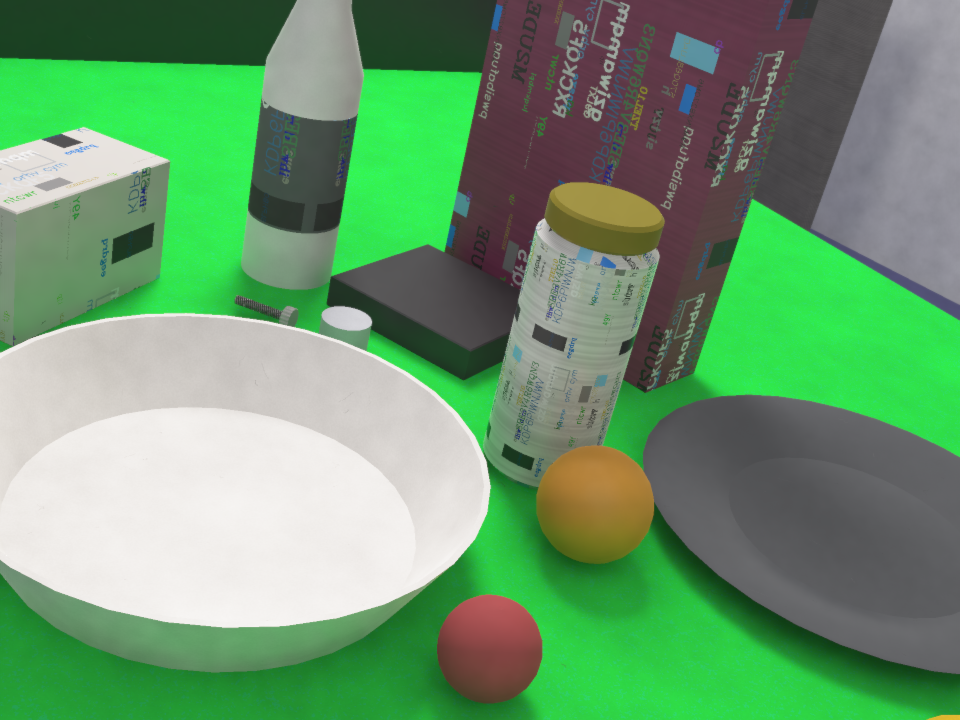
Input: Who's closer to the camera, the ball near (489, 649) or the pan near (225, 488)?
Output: It's the ball.
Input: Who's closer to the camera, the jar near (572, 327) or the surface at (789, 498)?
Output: It's the jar near (572, 327).
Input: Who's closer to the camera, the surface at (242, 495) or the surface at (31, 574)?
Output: It's the surface at (31, 574).
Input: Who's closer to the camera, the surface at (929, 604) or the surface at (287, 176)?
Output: It's the surface at (929, 604).
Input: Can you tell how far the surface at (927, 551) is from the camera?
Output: Approximately 25.8 in.
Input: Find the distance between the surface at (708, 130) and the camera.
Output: The surface at (708, 130) sits about 27.0 in away.
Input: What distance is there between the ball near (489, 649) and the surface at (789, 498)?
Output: Estimated: 10.6 in.
